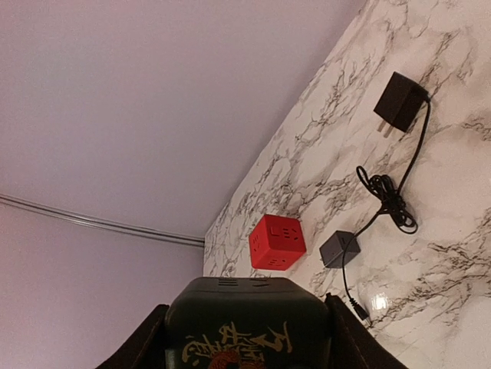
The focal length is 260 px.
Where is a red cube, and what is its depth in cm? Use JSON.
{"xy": [277, 244], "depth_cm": 34.3}
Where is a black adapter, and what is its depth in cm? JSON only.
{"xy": [403, 98], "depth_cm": 20.3}
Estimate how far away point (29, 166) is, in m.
0.659
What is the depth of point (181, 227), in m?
0.958
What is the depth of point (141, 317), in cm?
81.0
